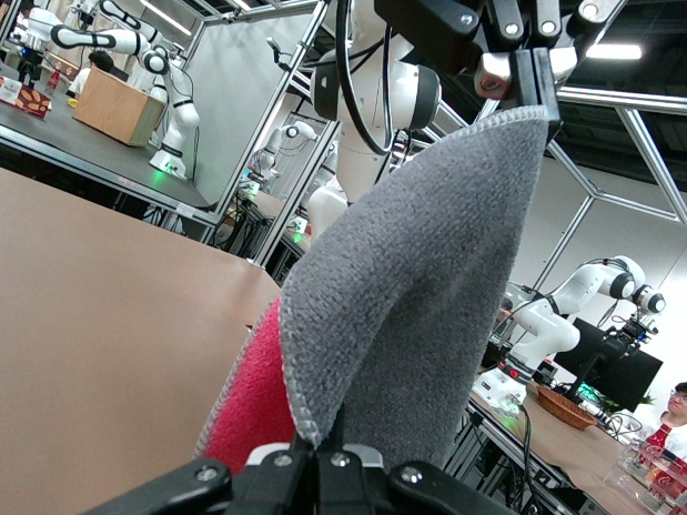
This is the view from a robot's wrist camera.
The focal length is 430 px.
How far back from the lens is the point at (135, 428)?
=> Somewhere near 544mm.
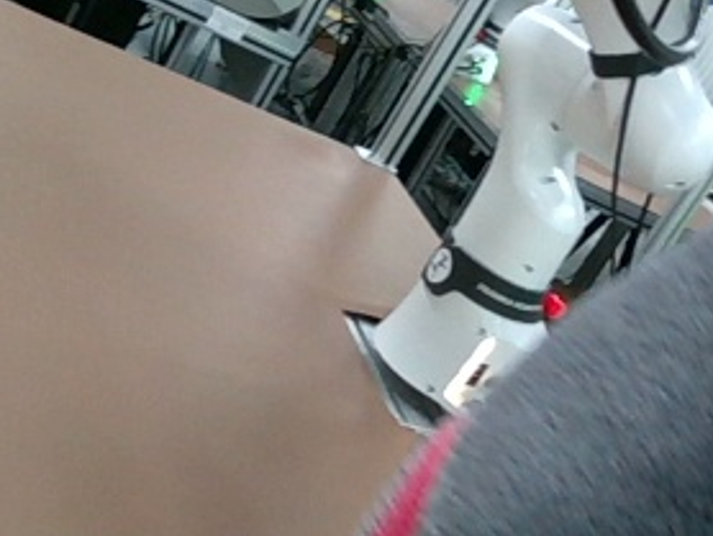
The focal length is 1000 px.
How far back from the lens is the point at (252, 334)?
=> Somewhere near 949mm.
